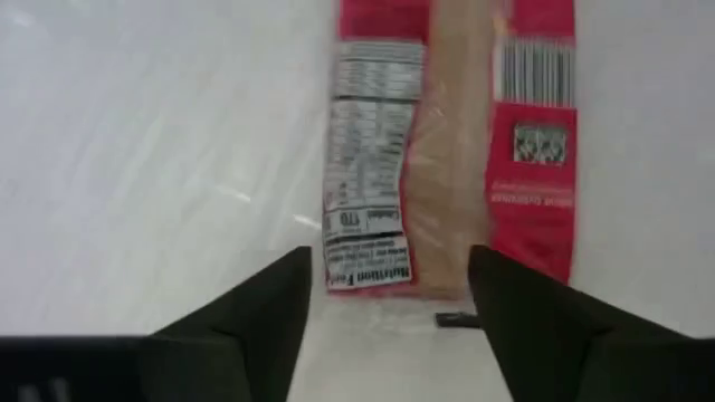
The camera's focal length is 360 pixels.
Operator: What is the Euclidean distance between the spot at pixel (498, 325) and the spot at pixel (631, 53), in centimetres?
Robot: 15.2
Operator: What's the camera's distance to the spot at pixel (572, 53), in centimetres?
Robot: 15.0
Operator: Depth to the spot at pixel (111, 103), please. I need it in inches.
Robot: 6.3
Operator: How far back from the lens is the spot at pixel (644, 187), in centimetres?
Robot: 15.7
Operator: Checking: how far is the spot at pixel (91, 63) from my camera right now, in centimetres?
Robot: 16.1
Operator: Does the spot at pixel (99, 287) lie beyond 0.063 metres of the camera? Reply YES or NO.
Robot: YES
